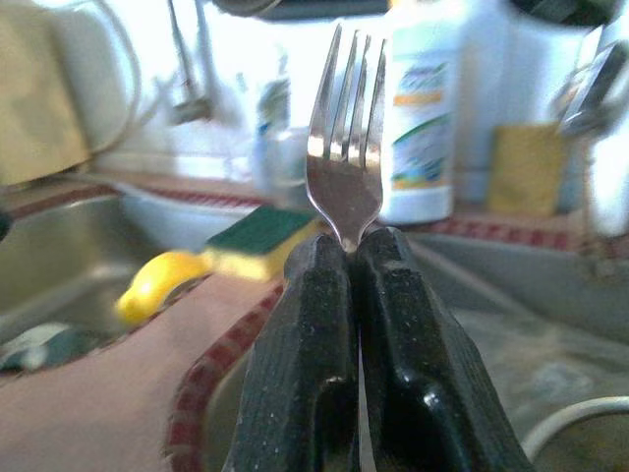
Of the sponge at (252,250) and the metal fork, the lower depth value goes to the metal fork.
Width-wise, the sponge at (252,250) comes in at 3.9 inches.
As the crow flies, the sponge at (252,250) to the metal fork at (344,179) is 8.5 inches.
